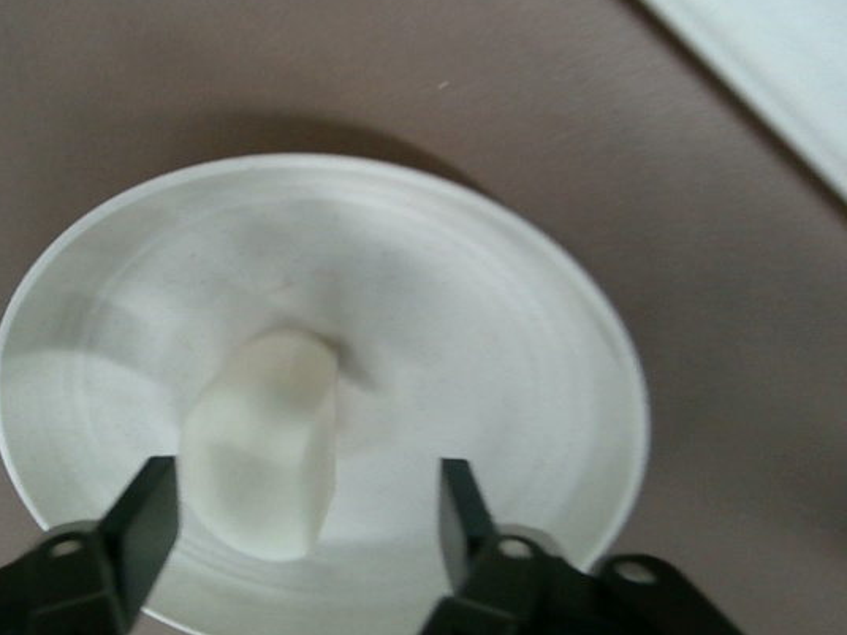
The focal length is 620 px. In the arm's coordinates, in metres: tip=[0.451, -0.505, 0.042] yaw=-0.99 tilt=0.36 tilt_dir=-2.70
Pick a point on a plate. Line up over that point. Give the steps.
Plate: at (486, 355)
Going straight down, the gripper lands at: (306, 508)
Offset right in the image ≈ 0.052 m
Offset up in the image ≈ 0.022 m
Image right, in the arm's axes = (cos(yaw), sin(yaw)) = (cos(-0.99), sin(-0.99)) = (0.549, -0.836)
Image up, in the arm's axes = (-sin(yaw), cos(yaw)) = (0.836, 0.549)
Move = offset right * image right + offset up * image up = 0.052 * (0.549, -0.836) + 0.022 * (0.836, 0.549) = (0.047, -0.031) m
New position = tip + move = (0.451, -0.505) + (0.047, -0.031) = (0.498, -0.536) m
Length of the move = sqrt(0.047^2 + (-0.031)^2) = 0.056 m
Lined up before moving (within 0.02 m)? 0.056 >= 0.02, so no
